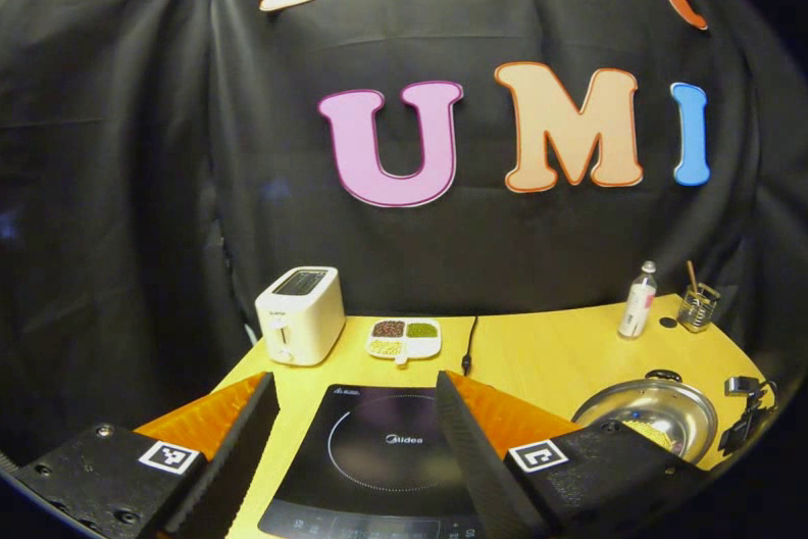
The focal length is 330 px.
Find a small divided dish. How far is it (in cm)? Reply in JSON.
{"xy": [404, 339], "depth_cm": 64.2}
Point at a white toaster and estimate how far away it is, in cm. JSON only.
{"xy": [300, 314], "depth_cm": 56.5}
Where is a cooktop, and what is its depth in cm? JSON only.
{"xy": [381, 472], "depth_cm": 29.0}
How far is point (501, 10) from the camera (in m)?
0.51
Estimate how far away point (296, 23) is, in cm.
65.1
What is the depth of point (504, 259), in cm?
68.8
